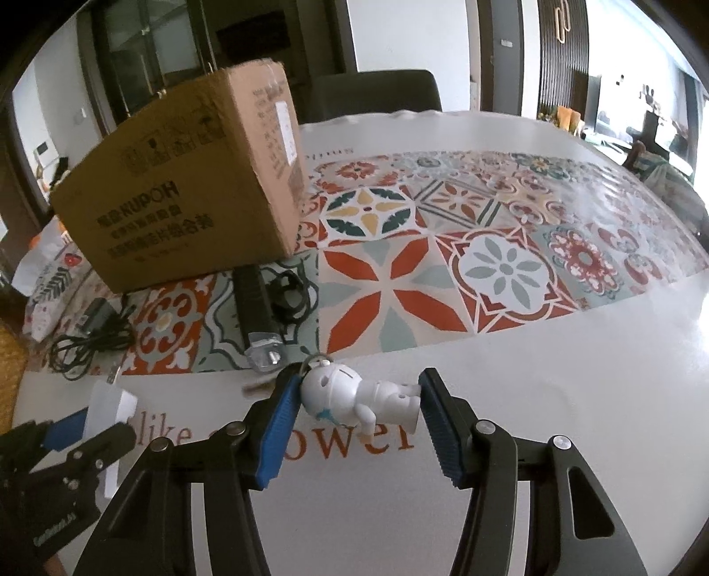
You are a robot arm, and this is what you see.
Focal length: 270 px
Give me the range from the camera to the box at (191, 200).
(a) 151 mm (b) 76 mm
a

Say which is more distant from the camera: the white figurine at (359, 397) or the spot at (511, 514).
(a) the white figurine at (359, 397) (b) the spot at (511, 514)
a

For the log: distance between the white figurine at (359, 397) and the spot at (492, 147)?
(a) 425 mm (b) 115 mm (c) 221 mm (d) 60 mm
a

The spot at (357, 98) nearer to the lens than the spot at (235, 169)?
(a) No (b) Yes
a

